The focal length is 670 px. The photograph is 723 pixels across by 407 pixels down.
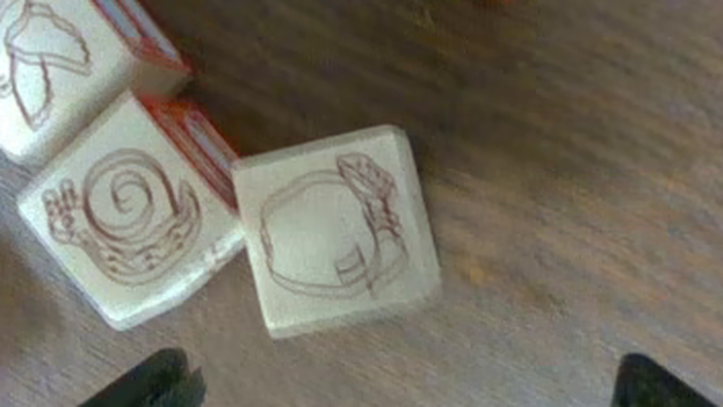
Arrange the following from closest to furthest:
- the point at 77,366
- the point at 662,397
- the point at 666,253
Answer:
1. the point at 662,397
2. the point at 666,253
3. the point at 77,366

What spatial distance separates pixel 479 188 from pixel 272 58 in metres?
0.06

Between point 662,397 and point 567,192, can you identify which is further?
point 567,192

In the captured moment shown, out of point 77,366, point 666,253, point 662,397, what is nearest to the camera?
point 662,397

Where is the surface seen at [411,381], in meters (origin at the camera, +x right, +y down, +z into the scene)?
(0.011, 0.039, 0.149)

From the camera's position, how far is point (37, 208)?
5.00 inches

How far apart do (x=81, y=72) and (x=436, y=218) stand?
0.08 metres

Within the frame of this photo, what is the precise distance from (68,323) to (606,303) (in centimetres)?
12.2

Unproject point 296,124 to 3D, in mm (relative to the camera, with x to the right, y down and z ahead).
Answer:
(-14, -18, 151)

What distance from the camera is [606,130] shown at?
0.459 ft

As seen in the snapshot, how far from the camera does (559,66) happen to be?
0.462ft

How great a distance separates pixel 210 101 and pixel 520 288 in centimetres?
8.1

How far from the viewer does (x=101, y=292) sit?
0.413 ft

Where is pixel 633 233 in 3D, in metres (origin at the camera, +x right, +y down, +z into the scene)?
(0.058, 0.006, 0.140)

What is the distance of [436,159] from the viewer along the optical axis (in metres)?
0.15

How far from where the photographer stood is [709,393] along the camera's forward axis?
139 millimetres

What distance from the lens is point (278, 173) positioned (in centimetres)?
12.0

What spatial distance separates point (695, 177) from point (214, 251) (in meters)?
0.10

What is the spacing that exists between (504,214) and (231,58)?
71mm

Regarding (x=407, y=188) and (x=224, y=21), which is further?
(x=224, y=21)

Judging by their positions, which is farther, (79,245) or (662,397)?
(79,245)

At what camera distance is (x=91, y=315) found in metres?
0.16

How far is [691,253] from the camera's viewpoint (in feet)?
0.45
